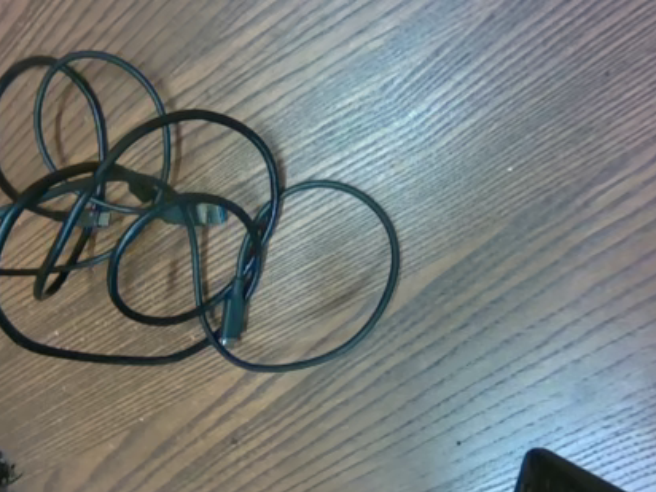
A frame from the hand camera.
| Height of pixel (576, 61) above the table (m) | 0.000 |
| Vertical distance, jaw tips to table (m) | 0.195 |
